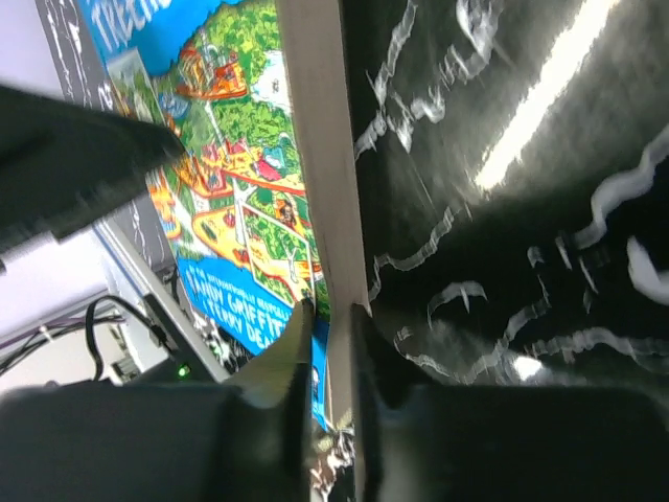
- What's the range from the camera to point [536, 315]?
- approx. 10.2 centimetres
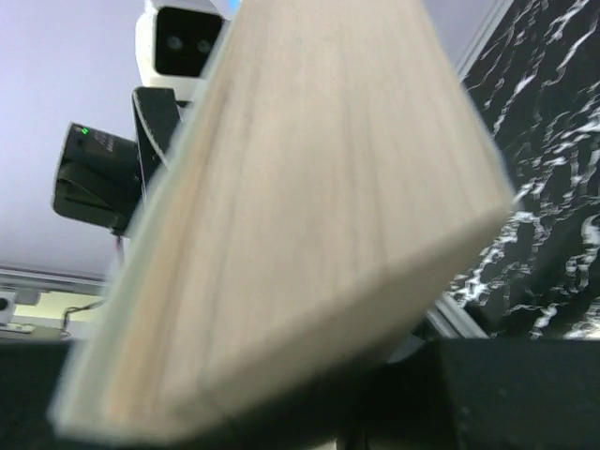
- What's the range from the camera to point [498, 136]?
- approx. 53.8 centimetres
